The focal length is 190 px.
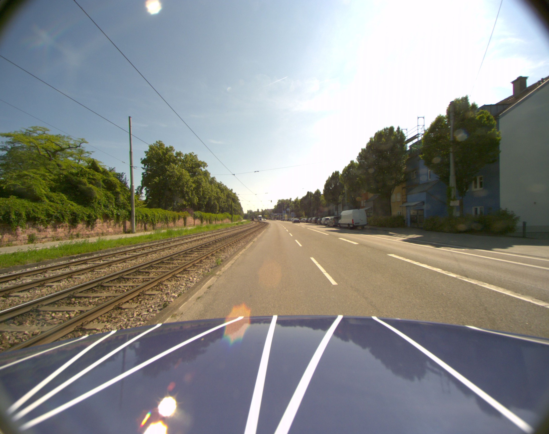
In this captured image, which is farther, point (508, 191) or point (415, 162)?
point (415, 162)

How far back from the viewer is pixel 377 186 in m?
25.1

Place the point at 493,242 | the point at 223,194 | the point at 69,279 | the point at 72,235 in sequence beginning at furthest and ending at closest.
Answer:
the point at 223,194 > the point at 72,235 > the point at 493,242 > the point at 69,279

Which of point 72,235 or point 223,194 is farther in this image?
point 223,194

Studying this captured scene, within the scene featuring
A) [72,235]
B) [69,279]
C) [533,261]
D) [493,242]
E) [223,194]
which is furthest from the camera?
[223,194]

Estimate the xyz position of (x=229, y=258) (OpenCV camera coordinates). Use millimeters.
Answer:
(-2002, 1671, 8326)

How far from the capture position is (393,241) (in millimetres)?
12722

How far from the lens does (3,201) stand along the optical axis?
10.6 m

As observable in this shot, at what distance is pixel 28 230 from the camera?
37.1ft

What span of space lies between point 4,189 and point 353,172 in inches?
1562

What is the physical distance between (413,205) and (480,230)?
6.11 m

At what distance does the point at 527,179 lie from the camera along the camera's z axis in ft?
50.4

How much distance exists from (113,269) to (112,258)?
224 centimetres

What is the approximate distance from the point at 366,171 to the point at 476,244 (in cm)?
1681

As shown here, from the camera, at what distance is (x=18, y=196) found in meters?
11.2

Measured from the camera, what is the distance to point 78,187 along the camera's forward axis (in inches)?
559

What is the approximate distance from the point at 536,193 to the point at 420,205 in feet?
24.5

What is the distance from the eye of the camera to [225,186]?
7183 centimetres

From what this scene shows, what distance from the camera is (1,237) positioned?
1015 centimetres

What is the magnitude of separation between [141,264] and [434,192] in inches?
991

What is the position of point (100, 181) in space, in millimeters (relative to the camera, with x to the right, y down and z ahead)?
(-14832, -3211, 16324)

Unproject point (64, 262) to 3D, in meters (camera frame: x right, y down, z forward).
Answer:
(-8.25, 1.69, 7.54)
